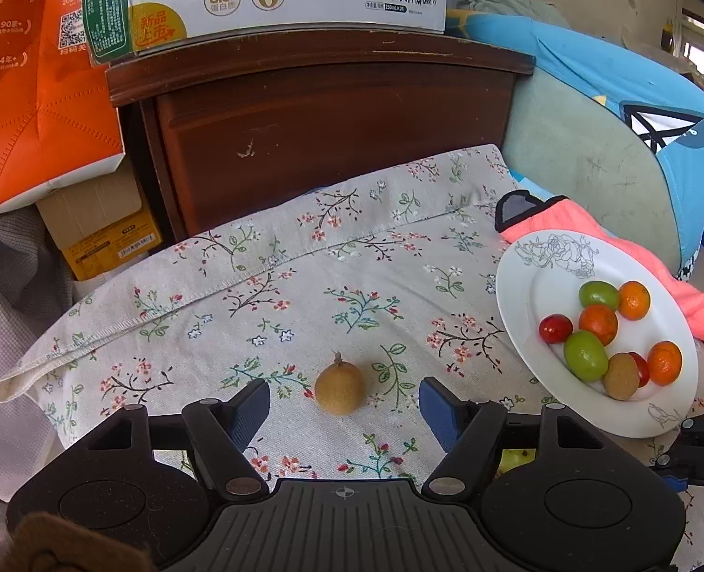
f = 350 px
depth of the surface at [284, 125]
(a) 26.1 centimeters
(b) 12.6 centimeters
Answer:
a
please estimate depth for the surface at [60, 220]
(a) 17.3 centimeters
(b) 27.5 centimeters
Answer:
b
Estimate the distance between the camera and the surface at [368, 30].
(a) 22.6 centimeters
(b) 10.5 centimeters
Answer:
a
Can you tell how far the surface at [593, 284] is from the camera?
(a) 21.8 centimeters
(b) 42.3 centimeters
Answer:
a
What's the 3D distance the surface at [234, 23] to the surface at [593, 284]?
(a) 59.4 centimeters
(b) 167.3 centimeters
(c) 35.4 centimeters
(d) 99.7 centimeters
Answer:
c
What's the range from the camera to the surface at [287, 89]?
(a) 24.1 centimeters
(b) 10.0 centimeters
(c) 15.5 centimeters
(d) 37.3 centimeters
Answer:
a
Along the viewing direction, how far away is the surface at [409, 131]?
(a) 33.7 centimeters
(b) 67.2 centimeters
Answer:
a
